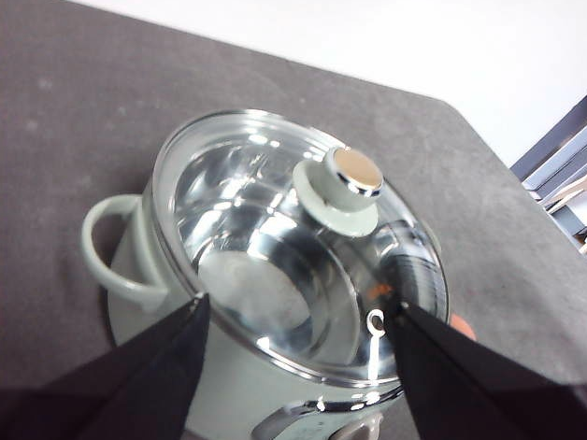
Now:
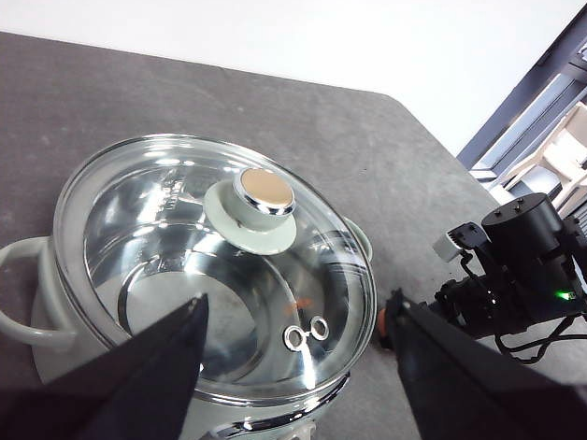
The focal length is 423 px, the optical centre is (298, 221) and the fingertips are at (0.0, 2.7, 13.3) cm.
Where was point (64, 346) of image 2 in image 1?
[152, 303]
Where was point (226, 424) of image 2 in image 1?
[300, 401]
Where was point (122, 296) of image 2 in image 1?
[195, 266]
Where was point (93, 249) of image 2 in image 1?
[179, 214]
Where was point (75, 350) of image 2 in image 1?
[162, 309]
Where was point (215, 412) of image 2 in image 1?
[291, 386]
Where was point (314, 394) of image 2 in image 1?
[376, 387]
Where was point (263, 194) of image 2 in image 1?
[354, 173]
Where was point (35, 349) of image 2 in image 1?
[114, 309]
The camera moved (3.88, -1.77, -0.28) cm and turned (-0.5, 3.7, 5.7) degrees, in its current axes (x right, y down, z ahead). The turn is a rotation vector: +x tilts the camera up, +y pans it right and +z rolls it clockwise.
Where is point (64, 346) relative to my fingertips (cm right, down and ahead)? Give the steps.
In image 1: (152, 303)
Lens distortion: small
Corrected for the turn = (152, 303) rotated by (0.5, -3.7, -5.7) degrees = (130, 317)
Disparity in x = 130 - 64 = 66 px
Pixels from centre = 130 - 298 = -168 px
Depth = (focal length · move right - pixels from centre · move ahead) / disparity = (423 · 3.88 - (-168) · (-0.28)) / 66 = (1641.24 - 47.04) / 66 = 1594.2 / 66 = 24.2 cm
Right of the camera = (x - centre x) · depth / focal length = (64 - 298) · 24.2 / 423 = -13.4 cm
Down from the camera = (y - centre y) · depth / focal length = (346 - 221) · 24.2 / 423 = 7.2 cm
From the fingertips = (right, down, depth) - fingertips = (-13.4, 7.2, 24.2) - (0.0, 2.7, 13.3) = (-13.4, 4.5, 10.9) cm
Is that point where the fingertips would close? no
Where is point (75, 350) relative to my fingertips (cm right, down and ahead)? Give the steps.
In image 1: (162, 309)
Lens distortion: small
Corrected for the turn = (162, 309) rotated by (0.5, -3.7, -5.7) degrees = (141, 322)
Disparity in x = 141 - 75 = 66 px
Pixels from centre = 141 - 298 = -157 px
Depth = (focal length · move right - pixels from centre · move ahead) / disparity = (423 · 3.88 - (-157) · (-0.28)) / 66 = (1641.24 - 43.96) / 66 = 1597.28 / 66 = 24.2 cm
Right of the camera = (x - centre x) · depth / focal length = (75 - 298) · 24.2 / 423 = -12.8 cm
Down from the camera = (y - centre y) · depth / focal length = (350 - 221) · 24.2 / 423 = 7.4 cm
From the fingertips = (right, down, depth) - fingertips = (-12.8, 7.4, 24.2) - (0.0, 2.7, 13.3) = (-12.8, 4.7, 10.9) cm
Is that point where the fingertips would close? no
